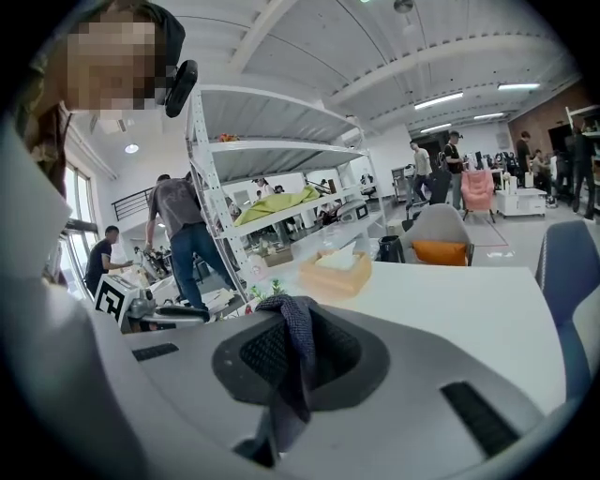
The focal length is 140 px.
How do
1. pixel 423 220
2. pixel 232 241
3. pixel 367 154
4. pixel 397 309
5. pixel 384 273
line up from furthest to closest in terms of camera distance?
pixel 367 154
pixel 423 220
pixel 232 241
pixel 384 273
pixel 397 309

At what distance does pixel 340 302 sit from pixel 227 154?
0.85m

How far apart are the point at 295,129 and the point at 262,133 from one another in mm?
398

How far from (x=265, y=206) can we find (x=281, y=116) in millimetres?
884

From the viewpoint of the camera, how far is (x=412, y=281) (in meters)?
0.33

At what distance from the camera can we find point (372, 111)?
9.067ft

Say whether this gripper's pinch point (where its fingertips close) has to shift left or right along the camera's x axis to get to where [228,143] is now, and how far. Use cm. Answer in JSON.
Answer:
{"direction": "left", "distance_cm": 36.9}

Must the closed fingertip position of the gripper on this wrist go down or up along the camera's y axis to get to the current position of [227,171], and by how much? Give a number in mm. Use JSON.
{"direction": "up", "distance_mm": 533}

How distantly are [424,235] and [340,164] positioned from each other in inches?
64.64

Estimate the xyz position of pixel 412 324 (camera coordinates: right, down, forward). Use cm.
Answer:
(21.7, 17.9, 21.7)

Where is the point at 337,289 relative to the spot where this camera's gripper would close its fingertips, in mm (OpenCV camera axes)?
(105, 106, 298)

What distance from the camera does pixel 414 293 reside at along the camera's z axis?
284 mm

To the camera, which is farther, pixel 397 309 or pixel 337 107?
pixel 337 107

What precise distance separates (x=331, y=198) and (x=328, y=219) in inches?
66.56

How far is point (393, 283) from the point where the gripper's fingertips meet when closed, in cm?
36.2

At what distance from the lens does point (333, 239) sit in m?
1.31

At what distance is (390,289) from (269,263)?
0.85 meters

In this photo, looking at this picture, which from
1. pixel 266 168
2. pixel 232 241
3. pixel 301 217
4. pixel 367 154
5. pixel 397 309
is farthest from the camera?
pixel 301 217

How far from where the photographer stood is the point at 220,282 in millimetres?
2161

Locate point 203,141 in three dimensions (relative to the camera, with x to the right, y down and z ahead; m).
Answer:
(-0.468, -0.444, 0.504)

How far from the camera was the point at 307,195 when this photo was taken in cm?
94.9

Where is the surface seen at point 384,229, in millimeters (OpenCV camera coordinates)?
(1188, -103, 1926)

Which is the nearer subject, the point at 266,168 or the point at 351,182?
the point at 266,168

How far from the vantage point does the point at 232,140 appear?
0.76 metres

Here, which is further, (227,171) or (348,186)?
(348,186)

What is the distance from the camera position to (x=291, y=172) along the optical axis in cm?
156.1

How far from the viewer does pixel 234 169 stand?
3.094 ft
